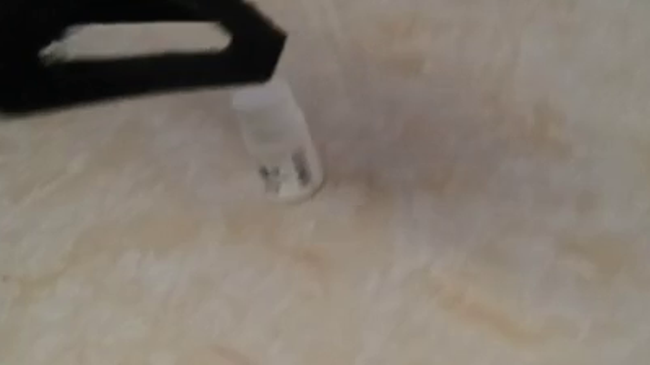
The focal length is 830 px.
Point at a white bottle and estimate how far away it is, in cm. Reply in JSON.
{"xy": [276, 132], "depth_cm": 39.6}
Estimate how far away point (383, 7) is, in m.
0.559
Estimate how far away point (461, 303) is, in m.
0.344
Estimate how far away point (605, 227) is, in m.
0.353
